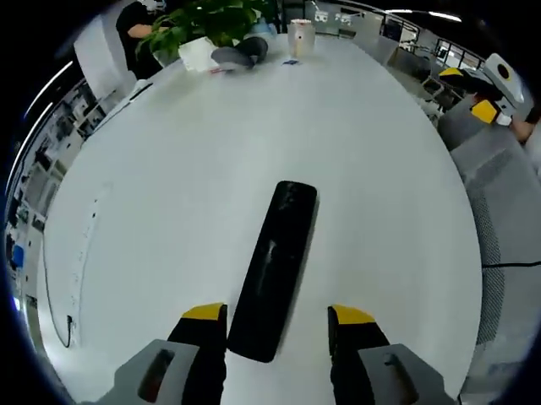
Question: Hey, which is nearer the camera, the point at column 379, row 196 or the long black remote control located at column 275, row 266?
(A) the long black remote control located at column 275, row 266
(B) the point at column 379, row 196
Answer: (A) the long black remote control located at column 275, row 266

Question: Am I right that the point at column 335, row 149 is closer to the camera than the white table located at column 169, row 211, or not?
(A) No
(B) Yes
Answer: (A) No

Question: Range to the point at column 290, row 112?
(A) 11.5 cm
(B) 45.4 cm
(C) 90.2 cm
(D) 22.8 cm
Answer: (D) 22.8 cm

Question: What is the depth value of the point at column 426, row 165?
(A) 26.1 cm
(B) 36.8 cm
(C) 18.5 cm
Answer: (C) 18.5 cm

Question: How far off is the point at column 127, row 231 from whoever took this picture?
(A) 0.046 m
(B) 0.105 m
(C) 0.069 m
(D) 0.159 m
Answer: (D) 0.159 m

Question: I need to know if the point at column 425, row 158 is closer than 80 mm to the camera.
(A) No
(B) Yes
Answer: (A) No

